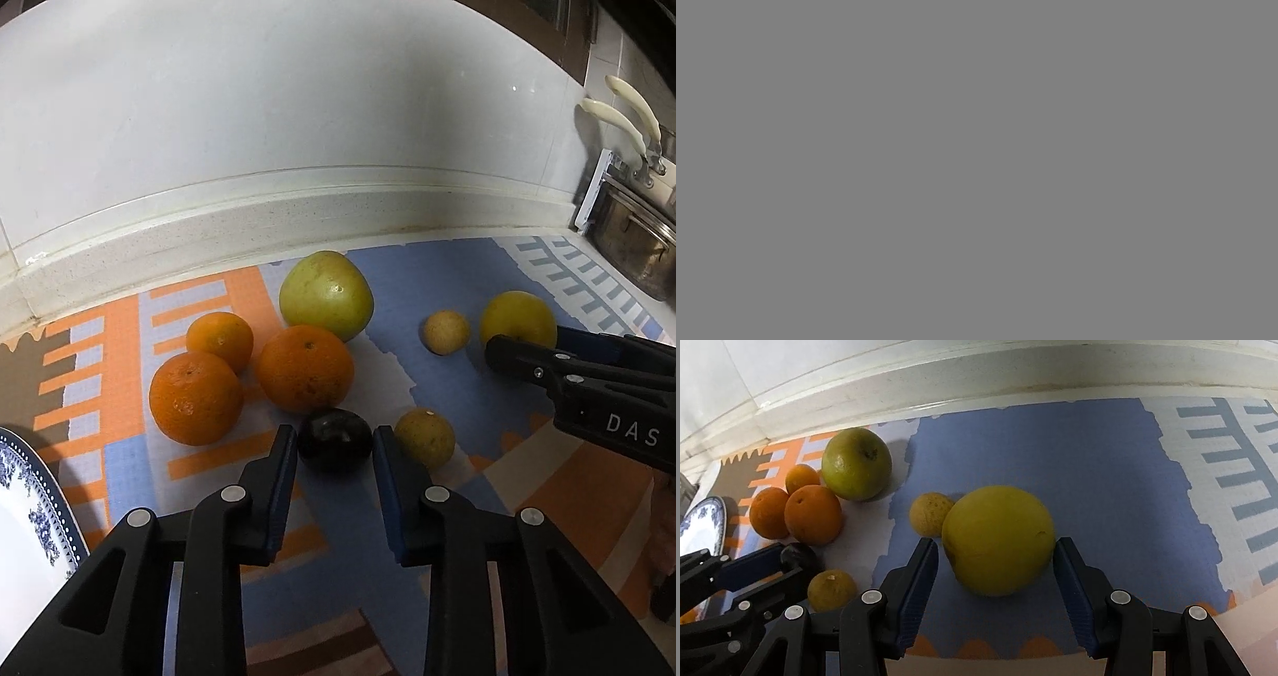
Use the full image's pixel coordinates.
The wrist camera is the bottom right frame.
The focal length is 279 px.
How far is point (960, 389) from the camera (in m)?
0.243
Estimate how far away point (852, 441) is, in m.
0.156
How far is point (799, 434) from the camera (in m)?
0.261
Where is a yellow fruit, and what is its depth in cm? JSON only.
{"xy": [997, 538], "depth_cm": 10.1}
